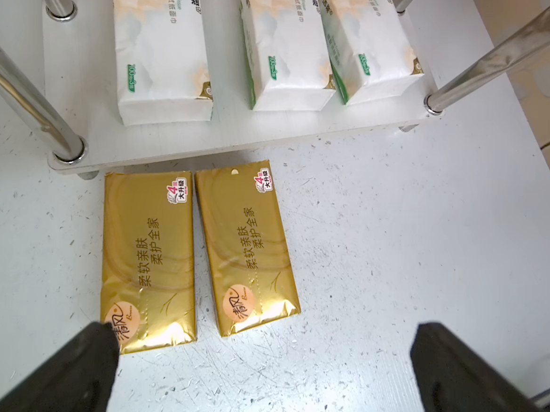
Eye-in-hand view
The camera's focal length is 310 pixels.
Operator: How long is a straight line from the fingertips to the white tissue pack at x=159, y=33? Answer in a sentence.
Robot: The straight-line distance between the gripper tips and the white tissue pack at x=159, y=33 is 29.2 cm.
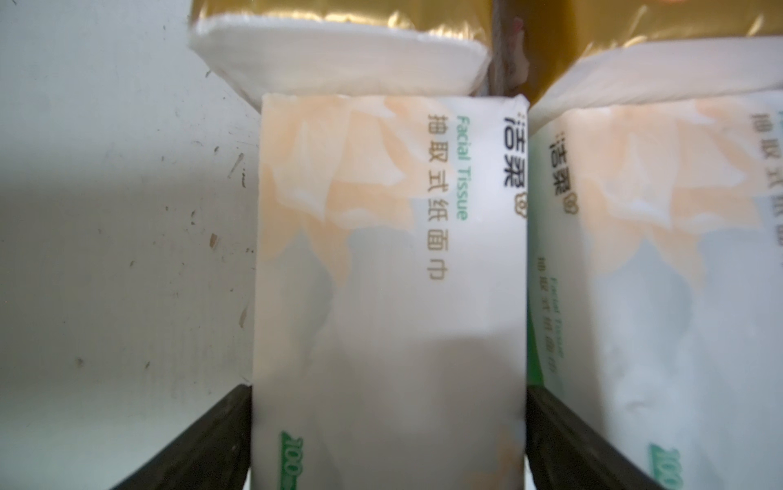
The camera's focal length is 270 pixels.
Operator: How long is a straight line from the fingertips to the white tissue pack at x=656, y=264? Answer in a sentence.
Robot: The straight-line distance between the gripper tips and the white tissue pack at x=656, y=264 is 9.3 cm.
